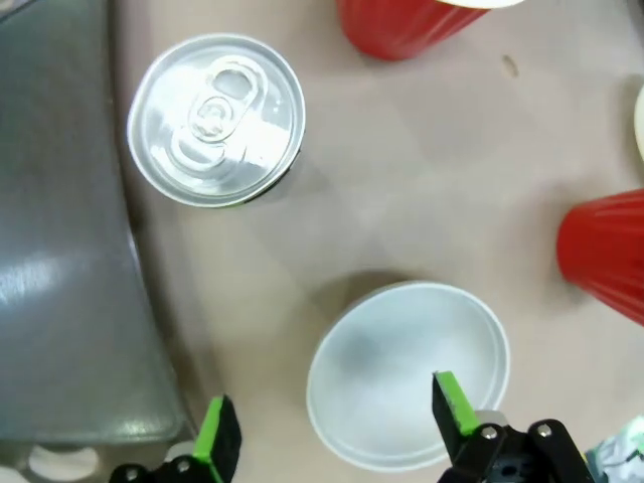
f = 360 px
Question: Give me the range from the camera to the point at column 84, row 99. Measure in cm. Just the number.
Answer: 16

Question: Give me the range from the camera to the point at column 565, row 52. Measure in cm. Just the number.
Answer: 23

Question: Give me the range from the camera to the point at column 115, row 249. Measure in cm. Just the number.
Answer: 17

Question: Give me the range from the camera to the point at column 340, row 261. Measure in cm. Just the number.
Answer: 22

